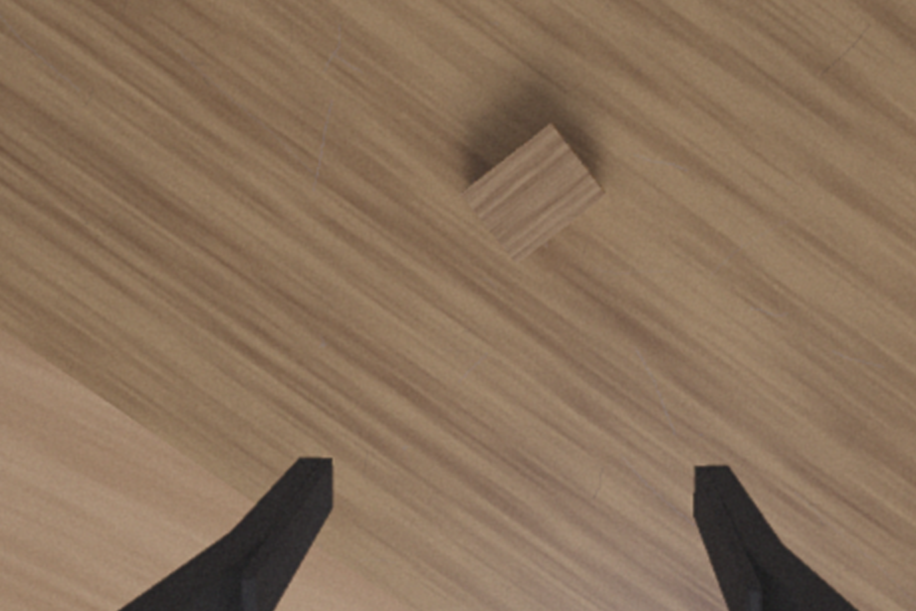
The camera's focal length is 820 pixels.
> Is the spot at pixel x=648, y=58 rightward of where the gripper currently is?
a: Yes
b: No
a
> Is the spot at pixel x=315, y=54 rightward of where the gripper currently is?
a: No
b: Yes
a
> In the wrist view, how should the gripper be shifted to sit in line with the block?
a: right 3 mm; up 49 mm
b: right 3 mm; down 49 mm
a
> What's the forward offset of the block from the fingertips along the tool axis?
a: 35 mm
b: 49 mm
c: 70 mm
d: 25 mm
c
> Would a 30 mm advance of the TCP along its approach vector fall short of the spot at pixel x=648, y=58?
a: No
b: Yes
b
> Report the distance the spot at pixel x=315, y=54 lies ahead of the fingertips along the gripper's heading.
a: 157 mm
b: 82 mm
b
